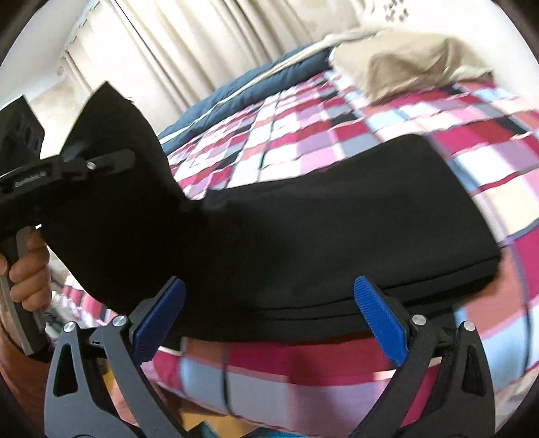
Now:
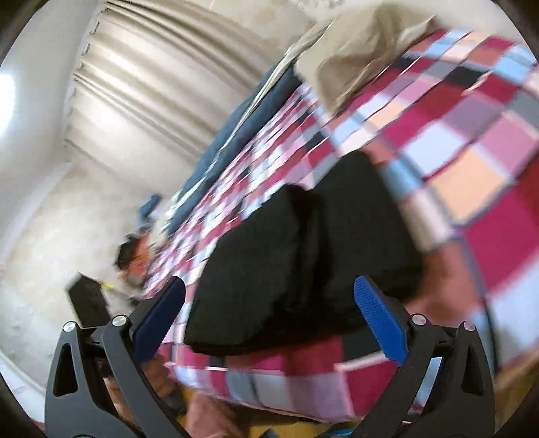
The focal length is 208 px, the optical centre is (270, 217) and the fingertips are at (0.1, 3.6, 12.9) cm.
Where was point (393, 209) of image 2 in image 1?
[466, 198]
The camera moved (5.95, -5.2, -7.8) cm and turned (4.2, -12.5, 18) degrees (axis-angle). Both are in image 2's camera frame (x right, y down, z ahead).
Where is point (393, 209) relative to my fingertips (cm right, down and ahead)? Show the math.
Same point in image 1: (466, 198)
Lens distortion: too large to triangulate
Depth ~ 15.6 cm
Right of the camera ~ 10.6 cm
Down from the camera ~ -0.7 cm
Offset = (right, down, depth) - fingertips = (10.6, -0.7, 15.6) - (0.1, 3.6, 12.9) = (10.5, -4.3, 2.7) cm
Between the fingers? no
